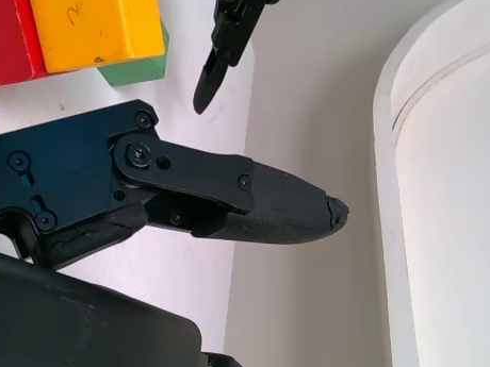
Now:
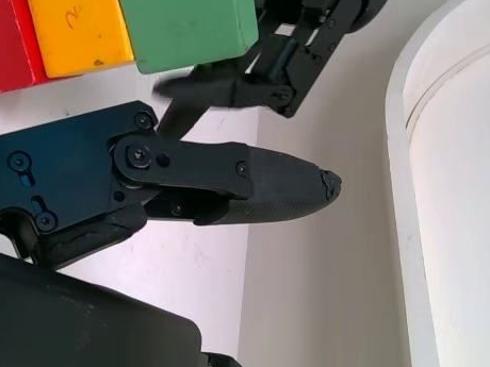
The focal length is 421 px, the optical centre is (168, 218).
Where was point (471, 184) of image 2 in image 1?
[453, 186]
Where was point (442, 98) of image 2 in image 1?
[428, 101]
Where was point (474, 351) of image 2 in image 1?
[451, 348]
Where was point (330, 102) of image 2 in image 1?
[319, 102]
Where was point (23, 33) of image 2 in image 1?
[24, 27]
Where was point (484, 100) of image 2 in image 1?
[467, 105]
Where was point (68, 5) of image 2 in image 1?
[70, 1]
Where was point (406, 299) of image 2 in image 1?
[388, 297]
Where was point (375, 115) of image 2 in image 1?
[362, 116]
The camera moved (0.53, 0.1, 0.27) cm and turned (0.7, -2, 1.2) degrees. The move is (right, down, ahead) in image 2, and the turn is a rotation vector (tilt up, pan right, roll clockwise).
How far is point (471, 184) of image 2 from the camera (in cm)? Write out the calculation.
Match in image 1: (453, 186)
Lens distortion: small
With the camera's turn undone = (453, 186) rotated by (-0.7, 2, -1.2) degrees = (474, 184)
Disparity in x = 474 - 471 = 3 px, too small to triangulate
Depth by eye: about 62.5 cm
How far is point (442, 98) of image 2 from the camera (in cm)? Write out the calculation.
Match in image 1: (428, 101)
Lens distortion: small
With the camera's turn undone = (428, 101) rotated by (-0.7, 2, -1.2) degrees = (445, 98)
Disparity in x = 445 - 442 = 3 px, too small to triangulate
Depth by eye: about 69.8 cm
